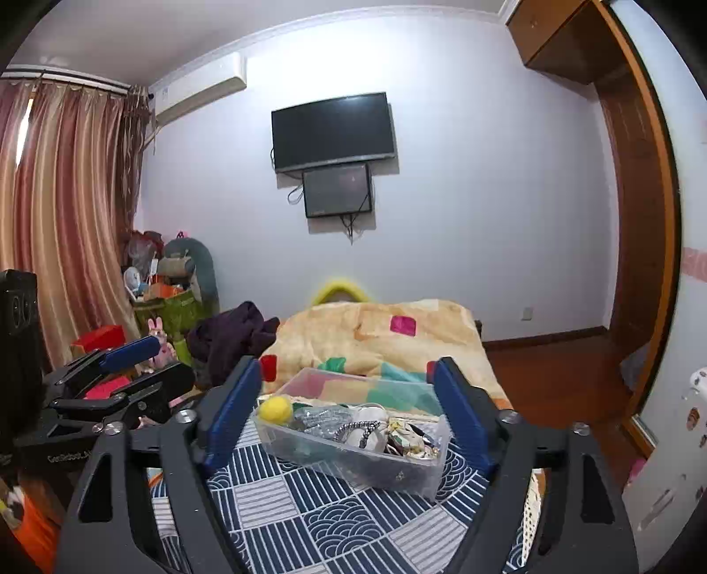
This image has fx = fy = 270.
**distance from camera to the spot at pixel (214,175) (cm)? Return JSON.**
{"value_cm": 163.7}

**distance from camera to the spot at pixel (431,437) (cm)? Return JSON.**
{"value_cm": 35.6}

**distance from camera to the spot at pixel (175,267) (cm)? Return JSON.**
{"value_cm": 164.9}

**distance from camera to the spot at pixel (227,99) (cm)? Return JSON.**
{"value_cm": 147.0}

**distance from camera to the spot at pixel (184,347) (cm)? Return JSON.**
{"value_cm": 102.1}

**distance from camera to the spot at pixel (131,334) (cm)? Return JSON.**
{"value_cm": 144.0}

